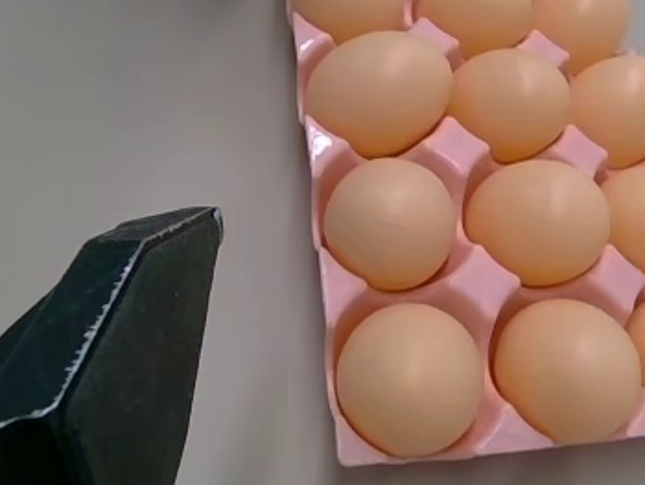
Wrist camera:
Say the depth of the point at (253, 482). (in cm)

That's 20.0 cm.

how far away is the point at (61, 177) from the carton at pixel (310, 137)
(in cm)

8.0 cm

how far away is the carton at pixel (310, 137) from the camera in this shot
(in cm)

Estimated at 22.2 cm.

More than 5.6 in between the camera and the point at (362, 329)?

Yes.

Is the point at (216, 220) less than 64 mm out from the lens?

No.

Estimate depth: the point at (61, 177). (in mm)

Approximately 236 mm.

